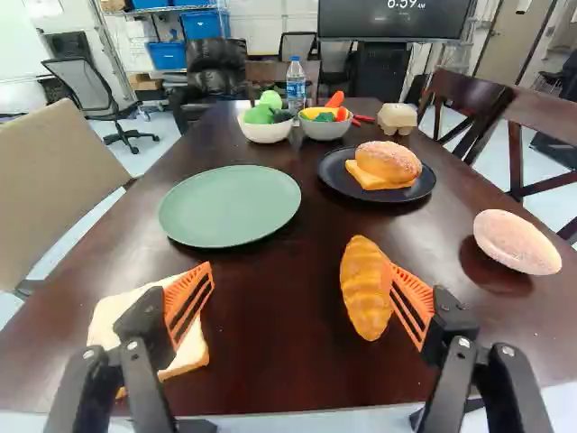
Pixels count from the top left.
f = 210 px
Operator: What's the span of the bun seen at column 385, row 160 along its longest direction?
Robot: It's about 5.0 inches long.
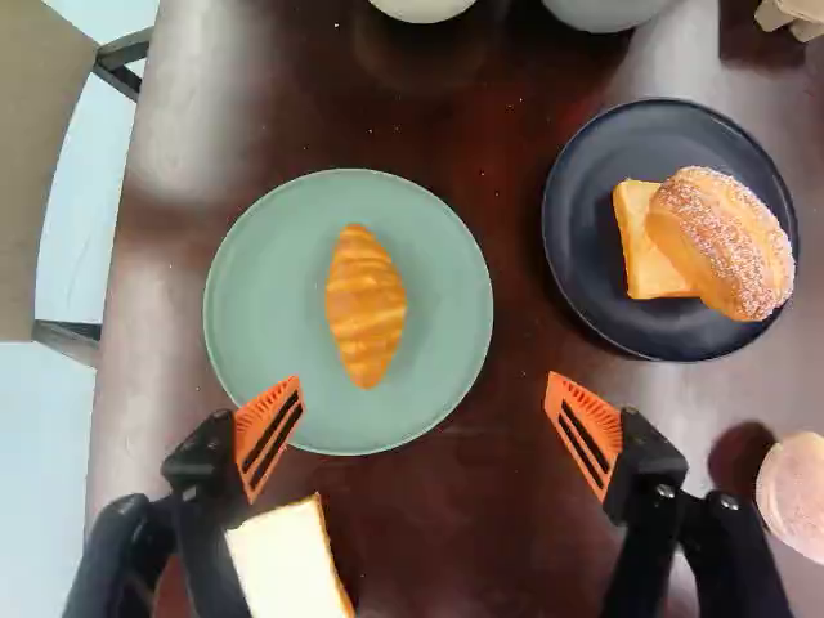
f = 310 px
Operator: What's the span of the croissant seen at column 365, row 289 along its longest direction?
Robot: It's about 5.4 inches long.
